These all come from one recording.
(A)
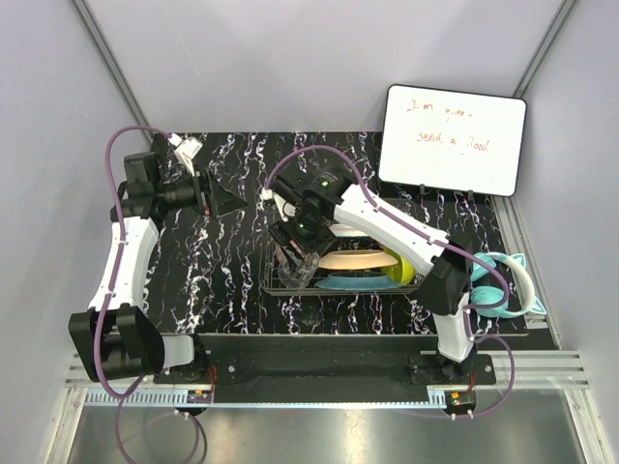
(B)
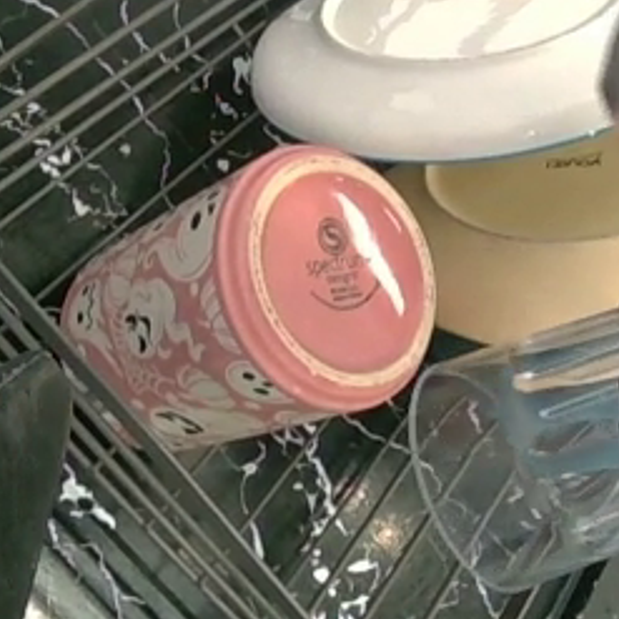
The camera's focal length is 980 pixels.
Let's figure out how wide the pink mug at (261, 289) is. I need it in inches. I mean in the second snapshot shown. Approx. 3.1 inches
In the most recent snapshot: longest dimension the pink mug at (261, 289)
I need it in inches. Approx. 4.6 inches
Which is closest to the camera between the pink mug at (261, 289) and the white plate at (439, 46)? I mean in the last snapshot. The pink mug
